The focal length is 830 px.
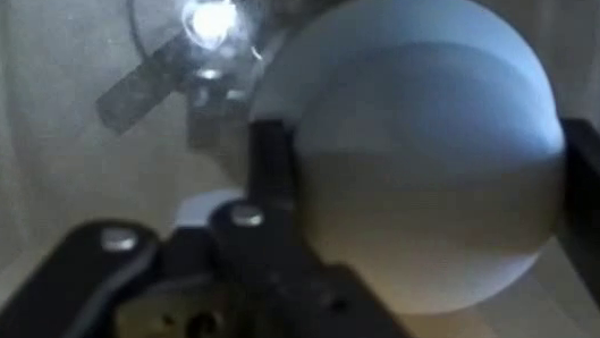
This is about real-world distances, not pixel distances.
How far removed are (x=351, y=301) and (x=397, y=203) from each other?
0.06 meters

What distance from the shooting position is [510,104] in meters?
0.15

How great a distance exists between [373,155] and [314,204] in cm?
1.4

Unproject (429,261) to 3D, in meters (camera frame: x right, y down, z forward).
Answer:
(0.024, 0.017, 0.157)

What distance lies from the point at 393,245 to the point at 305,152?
0.077 ft

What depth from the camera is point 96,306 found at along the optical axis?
10.4 centimetres

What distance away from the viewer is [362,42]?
6.23 inches

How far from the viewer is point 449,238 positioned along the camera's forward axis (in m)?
0.16

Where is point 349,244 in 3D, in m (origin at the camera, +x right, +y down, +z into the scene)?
(0.009, 0.014, 0.157)

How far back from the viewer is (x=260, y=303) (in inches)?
4.06

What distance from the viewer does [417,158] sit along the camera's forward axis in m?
0.15

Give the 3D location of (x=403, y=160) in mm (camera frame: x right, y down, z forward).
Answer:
(19, -2, 152)

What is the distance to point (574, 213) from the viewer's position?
157mm

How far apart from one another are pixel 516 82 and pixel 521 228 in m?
0.03

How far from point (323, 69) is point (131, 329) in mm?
67

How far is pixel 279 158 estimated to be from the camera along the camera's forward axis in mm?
147

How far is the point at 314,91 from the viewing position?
0.16 m
